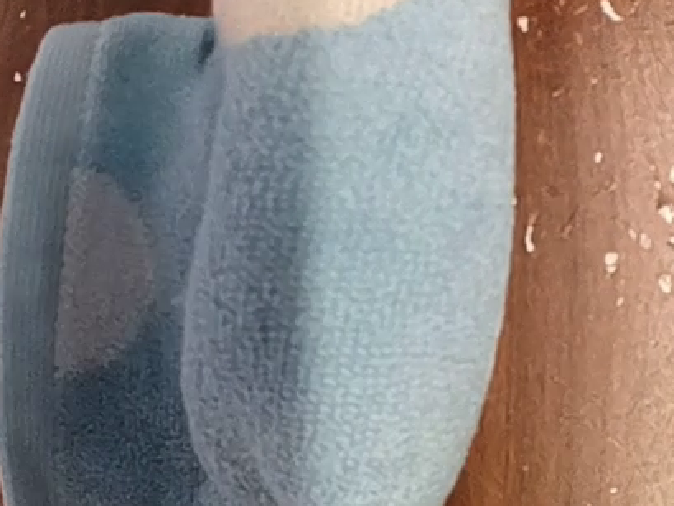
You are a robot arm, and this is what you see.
Roughly how far is the point at (491, 198) from the point at (25, 345) in the actual scene? 8.8 cm
In this picture, how far from the camera is the point at (266, 109)? 6.5 cm
Now determine: the point at (383, 98) or the point at (569, 157), which is farther from the camera? the point at (569, 157)
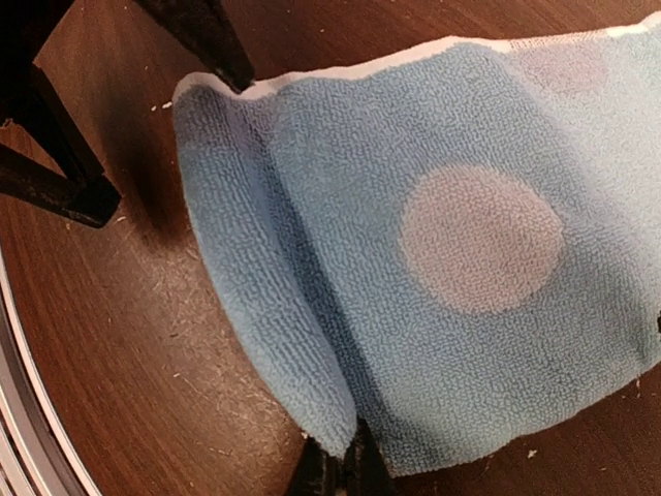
Roughly how far is the point at (455, 223) from the point at (49, 290) in the actual scene? 16.8 cm
In this picture, how far from the camera is the point at (455, 223)? 9.9 cm
